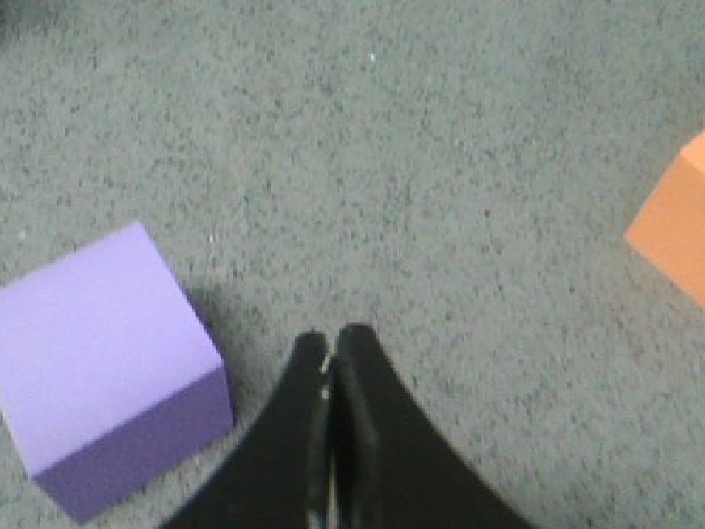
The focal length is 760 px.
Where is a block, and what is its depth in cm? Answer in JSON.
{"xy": [102, 367], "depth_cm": 23.1}
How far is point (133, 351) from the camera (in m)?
0.234
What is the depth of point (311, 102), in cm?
37.2
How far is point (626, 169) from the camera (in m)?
0.360
